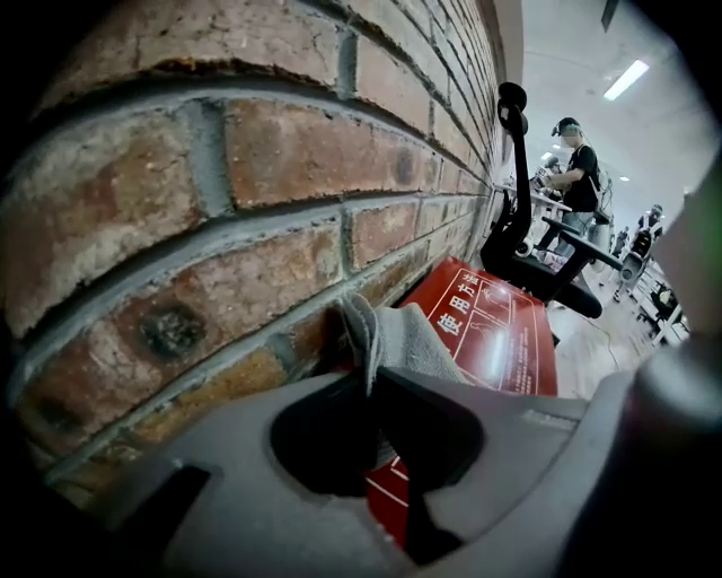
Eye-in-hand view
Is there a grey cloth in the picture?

Yes, there is a grey cloth near the gripper, by the wall.

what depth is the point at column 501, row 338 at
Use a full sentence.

From where the picture was taken, the point at column 501, row 338 is about 14.4 cm away.

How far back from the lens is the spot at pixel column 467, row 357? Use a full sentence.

Along the camera's viewing axis, the spot at pixel column 467, row 357 is 12.8 cm out.

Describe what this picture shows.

A wide-angle view past a grey gripper shows a brick wall, a grey cloth, a red object with white Chinese writing, a black chair, and people standing in a bright room behind.

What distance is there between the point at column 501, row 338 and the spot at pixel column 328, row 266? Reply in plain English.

Straight-line distance, the point at column 501, row 338 to the spot at pixel column 328, row 266: 18.1 cm.

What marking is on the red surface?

The red surface has white Chinese characters and white lines printed on it.

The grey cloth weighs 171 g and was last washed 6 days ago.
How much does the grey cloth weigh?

The grey cloth weighs 171 g.

